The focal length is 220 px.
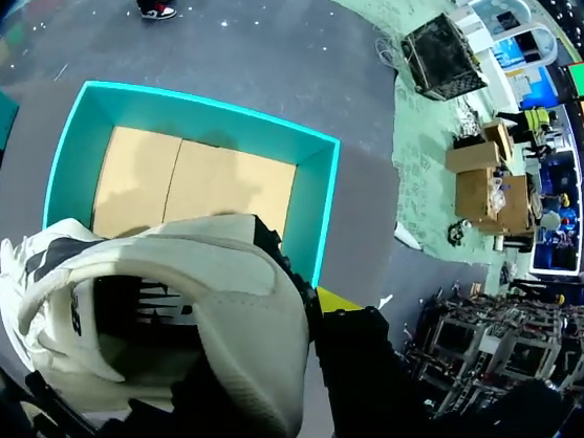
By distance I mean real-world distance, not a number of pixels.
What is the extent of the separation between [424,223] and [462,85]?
1.39m

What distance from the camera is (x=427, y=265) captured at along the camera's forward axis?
5.451 ft

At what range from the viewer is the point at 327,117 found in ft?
4.12

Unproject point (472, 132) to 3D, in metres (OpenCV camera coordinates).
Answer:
(2.402, -1.122, 2.063)

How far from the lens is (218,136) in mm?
306

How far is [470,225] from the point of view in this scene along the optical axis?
1.91 m

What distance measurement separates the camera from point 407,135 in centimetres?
154.3

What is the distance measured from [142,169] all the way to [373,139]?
145.2 centimetres

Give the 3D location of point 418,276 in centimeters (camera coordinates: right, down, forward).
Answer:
(107.0, 49.8, 162.4)

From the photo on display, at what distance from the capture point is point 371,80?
1.40 m

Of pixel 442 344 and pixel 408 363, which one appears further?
pixel 408 363

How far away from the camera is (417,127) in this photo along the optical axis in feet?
5.26

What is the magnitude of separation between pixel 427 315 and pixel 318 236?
2.11m

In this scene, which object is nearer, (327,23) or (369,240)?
(369,240)

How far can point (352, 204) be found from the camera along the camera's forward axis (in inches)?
17.80

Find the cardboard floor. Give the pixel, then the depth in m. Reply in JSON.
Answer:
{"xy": [199, 181], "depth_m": 0.339}

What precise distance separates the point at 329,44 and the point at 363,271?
63.42 inches
